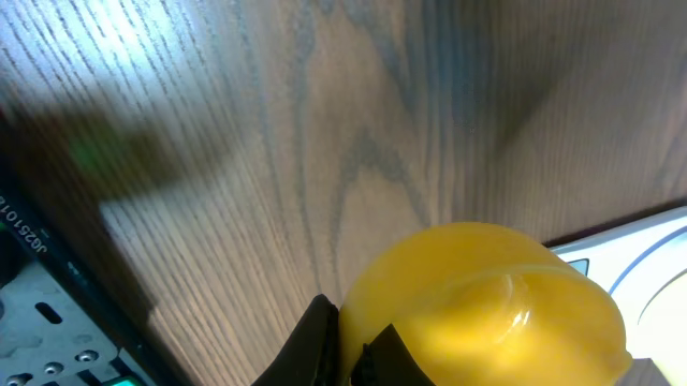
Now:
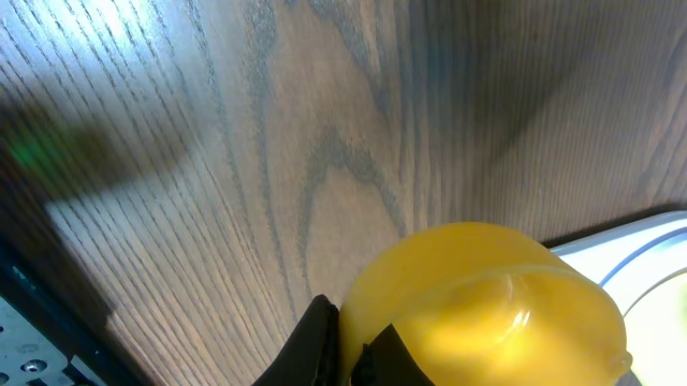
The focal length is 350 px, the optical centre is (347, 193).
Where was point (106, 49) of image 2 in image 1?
[161, 59]
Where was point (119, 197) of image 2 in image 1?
[166, 196]
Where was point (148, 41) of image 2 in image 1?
[198, 50]
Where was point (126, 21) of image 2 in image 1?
[179, 32]
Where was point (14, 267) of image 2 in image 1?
[69, 263]
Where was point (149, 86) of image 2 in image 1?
[197, 91]
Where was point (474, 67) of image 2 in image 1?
[496, 68]
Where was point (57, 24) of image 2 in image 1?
[119, 37]
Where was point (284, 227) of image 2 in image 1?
[317, 224]
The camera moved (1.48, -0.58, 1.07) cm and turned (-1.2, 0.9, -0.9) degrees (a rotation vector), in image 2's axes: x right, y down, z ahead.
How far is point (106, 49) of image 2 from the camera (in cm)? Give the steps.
Match in image 1: (161, 59)
Lens distortion: small
Without the rotation = (161, 59) rotated by (1.2, -0.9, 0.9) degrees = (155, 46)
Disparity in x = 155 - 106 = 49 px
Pixels from centre = 155 - 347 = -192 px
Depth = (focal length * move right - pixels from centre * move ahead) / disparity = (350 * 1.48 - (-192) * 1.07) / 49 = (518 - (-205.44)) / 49 = 723.44 / 49 = 14.8 cm
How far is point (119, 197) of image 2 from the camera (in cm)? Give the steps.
Match in image 1: (166, 196)
Lens distortion: small
Without the rotation = (166, 196) rotated by (1.2, -0.9, 0.9) degrees = (159, 186)
Disparity in x = 159 - 119 = 40 px
Pixels from centre = 159 - 347 = -188 px
Depth = (focal length * move right - pixels from centre * move ahead) / disparity = (350 * 1.48 - (-188) * 1.07) / 40 = (518 - (-201.16)) / 40 = 719.16 / 40 = 18.0 cm
